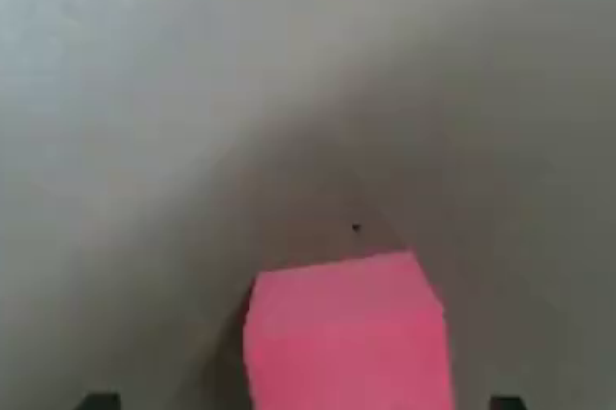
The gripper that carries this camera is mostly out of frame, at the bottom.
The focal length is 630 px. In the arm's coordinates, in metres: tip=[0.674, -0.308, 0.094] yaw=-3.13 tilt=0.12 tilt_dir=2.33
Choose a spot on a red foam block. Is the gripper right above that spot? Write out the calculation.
Red foam block: at (351, 375)
Going straight down, the gripper lands at: (307, 350)
Gap right in the picture ≈ 0.013 m
Gap up in the picture ≈ -0.008 m
Picture right, in the arm's axes = (cos(yaw), sin(yaw)) = (cos(-3.13), sin(-3.13)) = (-1.000, -0.012)
Picture up, in the arm's axes = (-sin(yaw), cos(yaw)) = (0.012, -1.000)
Move = gap right × picture right + gap up × picture up = 0.013 × (-1.000, -0.012) + (-0.008) × (0.012, -1.000) = (-0.013, 0.008) m
Target = tip + move = (0.674, -0.308) + (-0.013, 0.008) = (0.661, -0.300) m
Length of the move = √((-0.013)² + 0.008²) = 0.015 m
Lined up (within 0.02 m)? 0.015 < 0.02, so yes
